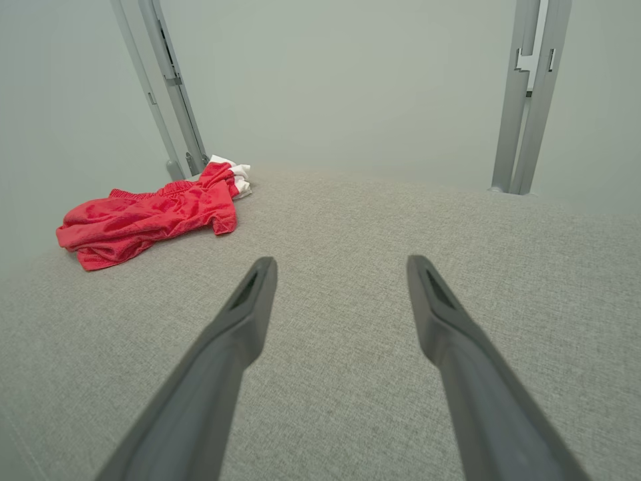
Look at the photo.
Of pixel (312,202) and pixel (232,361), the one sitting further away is pixel (312,202).
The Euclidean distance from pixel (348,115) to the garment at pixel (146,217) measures 23 in.
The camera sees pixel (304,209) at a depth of 17 in.
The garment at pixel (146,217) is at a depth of 16 in.
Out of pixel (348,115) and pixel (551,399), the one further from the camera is pixel (348,115).
